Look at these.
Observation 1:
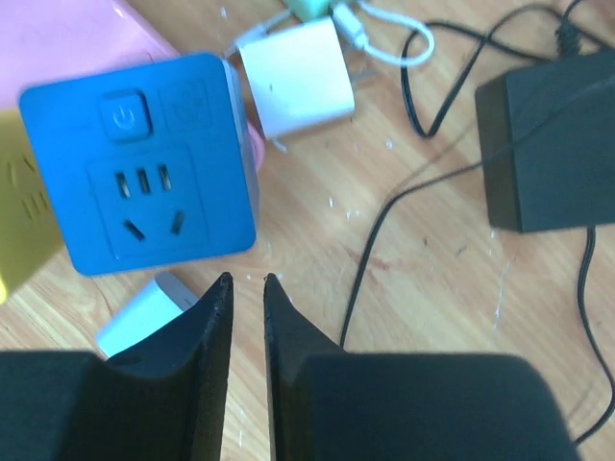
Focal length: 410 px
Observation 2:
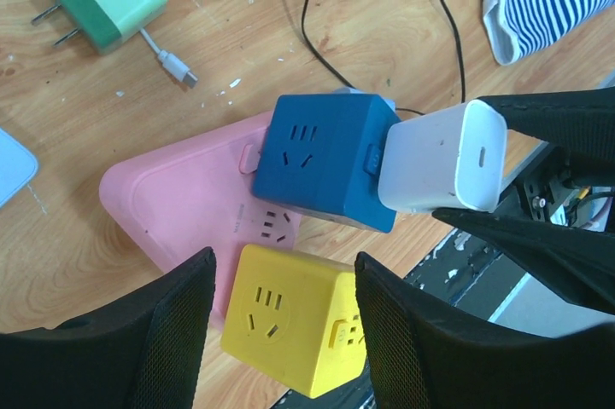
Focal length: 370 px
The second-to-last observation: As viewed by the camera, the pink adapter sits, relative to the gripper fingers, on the left.
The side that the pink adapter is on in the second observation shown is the left.
